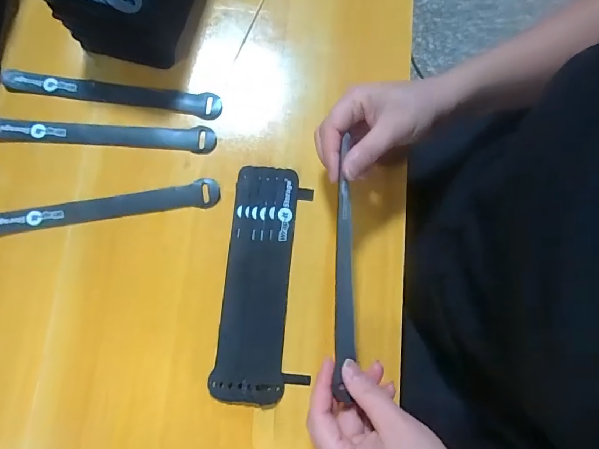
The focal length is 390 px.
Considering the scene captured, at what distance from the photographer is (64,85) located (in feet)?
1.289

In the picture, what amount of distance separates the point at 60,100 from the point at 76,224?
12.6 cm

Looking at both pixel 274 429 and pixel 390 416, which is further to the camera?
pixel 274 429

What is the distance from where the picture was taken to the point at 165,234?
1.196ft

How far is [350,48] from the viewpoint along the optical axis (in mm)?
552

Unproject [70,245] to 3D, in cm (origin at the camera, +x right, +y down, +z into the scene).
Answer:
(-20.7, 1.9, 36.5)

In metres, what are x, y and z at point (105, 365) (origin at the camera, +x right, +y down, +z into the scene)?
(-0.168, 0.123, 0.350)

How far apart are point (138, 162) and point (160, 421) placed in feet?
0.750

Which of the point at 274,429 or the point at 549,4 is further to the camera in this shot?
the point at 549,4

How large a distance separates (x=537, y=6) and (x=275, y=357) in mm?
1402

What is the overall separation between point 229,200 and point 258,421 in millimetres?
192

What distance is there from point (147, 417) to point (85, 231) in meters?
0.171

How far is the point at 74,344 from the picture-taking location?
35.5cm

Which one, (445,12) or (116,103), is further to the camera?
(445,12)

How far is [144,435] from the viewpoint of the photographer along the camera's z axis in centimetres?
33.1

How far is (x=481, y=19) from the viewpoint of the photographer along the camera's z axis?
3.712 ft

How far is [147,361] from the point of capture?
35.0 centimetres

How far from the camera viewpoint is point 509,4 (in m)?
1.178

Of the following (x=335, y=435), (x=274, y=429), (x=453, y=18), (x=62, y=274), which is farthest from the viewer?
(x=453, y=18)

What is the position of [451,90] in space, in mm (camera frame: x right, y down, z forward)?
(125, -110, 314)

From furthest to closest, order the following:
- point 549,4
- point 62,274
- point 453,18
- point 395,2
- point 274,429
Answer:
point 549,4 > point 453,18 > point 395,2 > point 62,274 > point 274,429

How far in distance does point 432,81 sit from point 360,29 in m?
0.259

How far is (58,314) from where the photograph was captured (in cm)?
36.1
